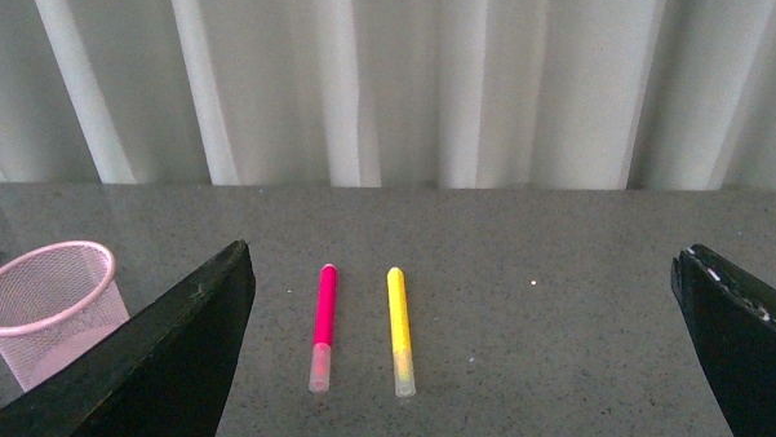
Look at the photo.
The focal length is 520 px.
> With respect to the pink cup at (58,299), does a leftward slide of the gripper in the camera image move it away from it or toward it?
toward it
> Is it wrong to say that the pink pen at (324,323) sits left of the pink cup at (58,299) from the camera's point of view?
yes
